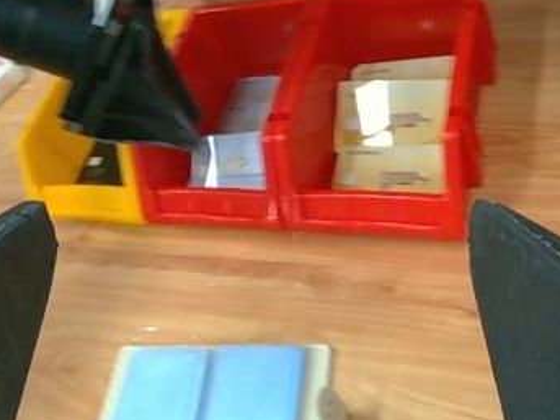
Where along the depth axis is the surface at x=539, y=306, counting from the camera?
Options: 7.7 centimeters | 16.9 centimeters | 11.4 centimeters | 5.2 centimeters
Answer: 11.4 centimeters
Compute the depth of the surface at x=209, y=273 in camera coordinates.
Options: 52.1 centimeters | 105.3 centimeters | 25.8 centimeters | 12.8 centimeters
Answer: 52.1 centimeters
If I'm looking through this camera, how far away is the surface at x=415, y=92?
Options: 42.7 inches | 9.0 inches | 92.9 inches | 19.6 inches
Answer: 19.6 inches
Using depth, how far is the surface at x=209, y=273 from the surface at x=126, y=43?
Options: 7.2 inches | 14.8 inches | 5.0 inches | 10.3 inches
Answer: 7.2 inches
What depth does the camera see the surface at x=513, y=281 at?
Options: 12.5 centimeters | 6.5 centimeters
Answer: 12.5 centimeters
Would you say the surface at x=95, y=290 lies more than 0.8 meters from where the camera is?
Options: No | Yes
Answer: No
